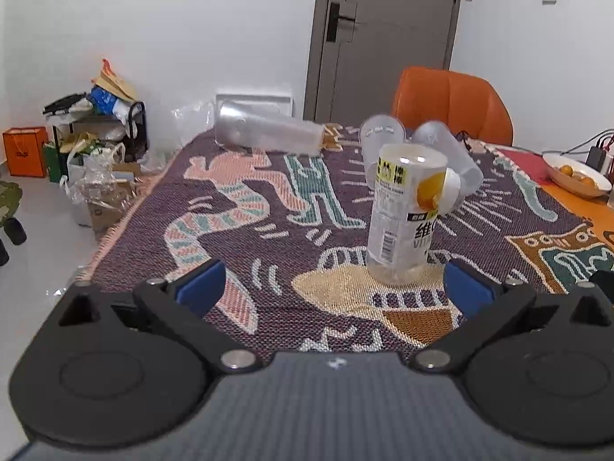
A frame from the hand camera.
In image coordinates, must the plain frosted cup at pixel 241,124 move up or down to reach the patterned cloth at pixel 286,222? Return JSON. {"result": "down"}
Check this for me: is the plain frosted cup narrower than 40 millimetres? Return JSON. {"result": false}
